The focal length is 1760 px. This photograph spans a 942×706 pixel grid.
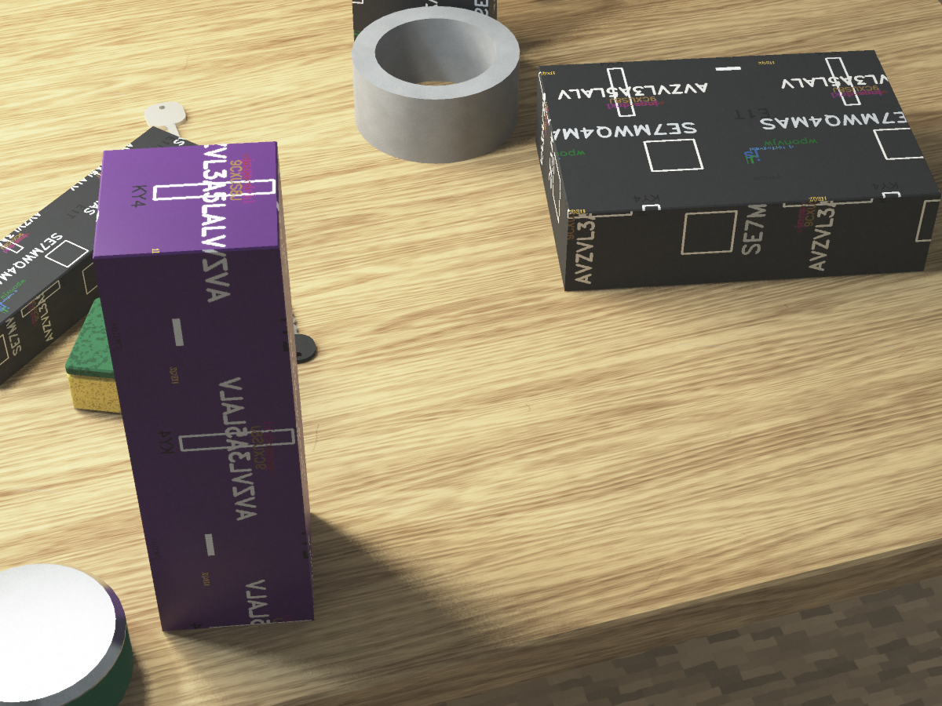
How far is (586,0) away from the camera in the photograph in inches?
48.41

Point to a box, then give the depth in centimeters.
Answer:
(208, 378), 71.5 centimeters

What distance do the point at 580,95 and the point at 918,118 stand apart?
0.24m

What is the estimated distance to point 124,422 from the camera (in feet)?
2.39

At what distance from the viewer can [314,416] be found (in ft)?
3.04

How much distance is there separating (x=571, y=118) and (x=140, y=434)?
1.293ft

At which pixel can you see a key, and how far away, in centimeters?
[166, 116], 112.1 centimeters

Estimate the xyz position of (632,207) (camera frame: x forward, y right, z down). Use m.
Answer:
(0.966, 0.089, -0.080)

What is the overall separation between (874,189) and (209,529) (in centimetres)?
43.1

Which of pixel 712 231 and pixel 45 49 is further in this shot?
pixel 45 49

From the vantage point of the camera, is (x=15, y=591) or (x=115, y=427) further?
(x=115, y=427)

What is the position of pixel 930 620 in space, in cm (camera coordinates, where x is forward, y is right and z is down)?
(179.7, 47.0, 27.4)

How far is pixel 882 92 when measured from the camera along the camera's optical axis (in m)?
1.05

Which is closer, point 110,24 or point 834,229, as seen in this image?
point 834,229

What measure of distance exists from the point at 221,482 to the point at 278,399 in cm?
5.5

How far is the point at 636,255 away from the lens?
38.85 inches

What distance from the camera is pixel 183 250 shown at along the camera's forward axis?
0.67 m

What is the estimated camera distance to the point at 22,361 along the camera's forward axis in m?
0.95

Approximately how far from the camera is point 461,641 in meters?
0.82
